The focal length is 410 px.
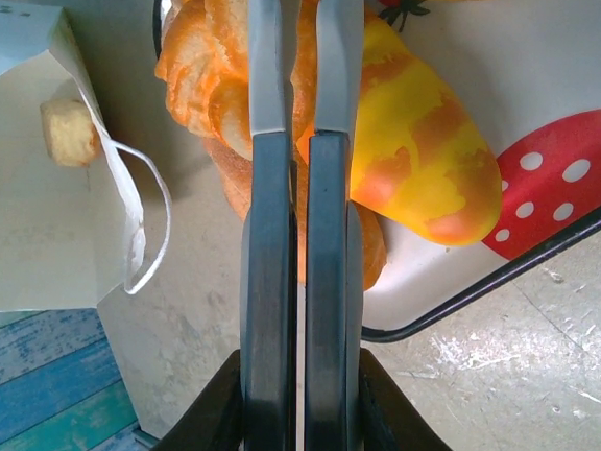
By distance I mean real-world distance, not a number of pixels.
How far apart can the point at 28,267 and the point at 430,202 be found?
0.353 m

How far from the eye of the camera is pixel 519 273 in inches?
6.13

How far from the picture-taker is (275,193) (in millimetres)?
76

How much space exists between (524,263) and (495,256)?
18 millimetres

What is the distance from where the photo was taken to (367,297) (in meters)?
0.228

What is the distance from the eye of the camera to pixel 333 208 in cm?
7.4

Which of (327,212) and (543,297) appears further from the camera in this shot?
(543,297)

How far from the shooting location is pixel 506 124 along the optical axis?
15.8 centimetres

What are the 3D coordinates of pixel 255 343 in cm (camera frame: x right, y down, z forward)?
(-0.8, 2.1, 7.2)

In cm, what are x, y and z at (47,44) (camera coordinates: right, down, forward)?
(-17.0, -12.1, 27.1)

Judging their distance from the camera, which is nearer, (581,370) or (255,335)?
(255,335)

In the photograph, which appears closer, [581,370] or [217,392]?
[217,392]

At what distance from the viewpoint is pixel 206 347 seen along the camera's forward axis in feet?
1.329

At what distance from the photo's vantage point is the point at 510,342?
18.3 cm

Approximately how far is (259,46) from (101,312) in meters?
0.657

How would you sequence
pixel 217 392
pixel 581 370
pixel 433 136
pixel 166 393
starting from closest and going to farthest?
pixel 217 392
pixel 433 136
pixel 581 370
pixel 166 393

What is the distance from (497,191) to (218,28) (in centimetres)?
11.1

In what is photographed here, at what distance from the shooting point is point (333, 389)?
7.0 centimetres

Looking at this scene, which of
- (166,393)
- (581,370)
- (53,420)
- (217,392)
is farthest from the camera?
(53,420)

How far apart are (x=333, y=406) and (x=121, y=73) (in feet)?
1.268

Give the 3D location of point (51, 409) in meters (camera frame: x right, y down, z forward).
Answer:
(-0.400, 0.296, 0.642)

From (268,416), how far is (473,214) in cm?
10.8

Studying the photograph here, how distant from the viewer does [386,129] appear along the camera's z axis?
0.145 m
